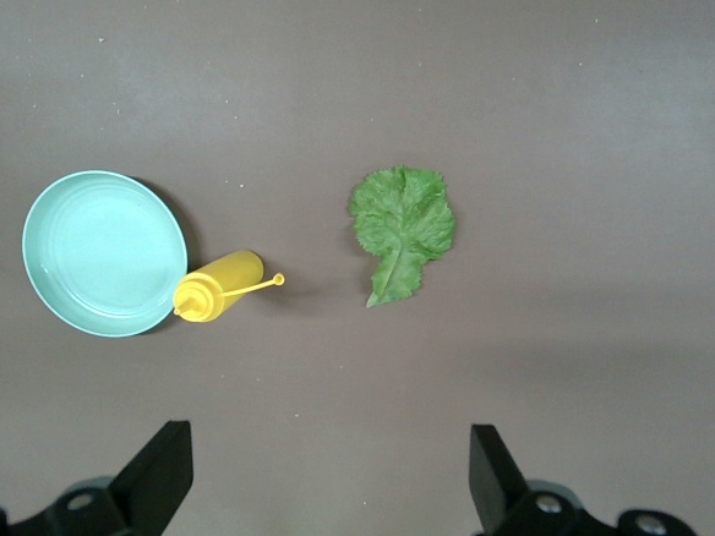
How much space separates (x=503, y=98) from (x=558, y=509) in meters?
0.494

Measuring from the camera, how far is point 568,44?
1.643 ft

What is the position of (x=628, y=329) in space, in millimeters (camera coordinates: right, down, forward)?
(324, 74, 556)

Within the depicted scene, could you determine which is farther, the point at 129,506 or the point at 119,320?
the point at 119,320

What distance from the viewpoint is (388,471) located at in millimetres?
616

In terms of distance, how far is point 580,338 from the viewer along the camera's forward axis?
1.845ft

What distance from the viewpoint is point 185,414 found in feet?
2.036

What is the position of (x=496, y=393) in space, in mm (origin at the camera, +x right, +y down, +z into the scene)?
(172, 155, 584)

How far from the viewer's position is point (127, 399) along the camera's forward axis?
0.622 metres

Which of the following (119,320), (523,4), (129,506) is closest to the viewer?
(129,506)

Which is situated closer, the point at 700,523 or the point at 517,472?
the point at 517,472

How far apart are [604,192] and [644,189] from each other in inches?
1.77

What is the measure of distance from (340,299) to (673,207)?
0.397m

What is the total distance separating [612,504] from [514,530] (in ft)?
2.097

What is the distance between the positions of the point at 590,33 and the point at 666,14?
0.261ft

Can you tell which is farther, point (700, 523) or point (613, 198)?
point (700, 523)

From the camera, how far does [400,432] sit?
1.979 feet

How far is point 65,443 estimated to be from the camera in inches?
25.24

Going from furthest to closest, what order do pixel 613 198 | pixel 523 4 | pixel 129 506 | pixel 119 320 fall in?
pixel 119 320 → pixel 613 198 → pixel 523 4 → pixel 129 506

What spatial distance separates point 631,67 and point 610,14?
0.200ft

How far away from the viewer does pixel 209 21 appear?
52.2cm

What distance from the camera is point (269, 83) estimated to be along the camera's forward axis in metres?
0.531

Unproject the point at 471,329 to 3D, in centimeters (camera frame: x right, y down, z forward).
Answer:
(13.8, 7.5, 57.0)
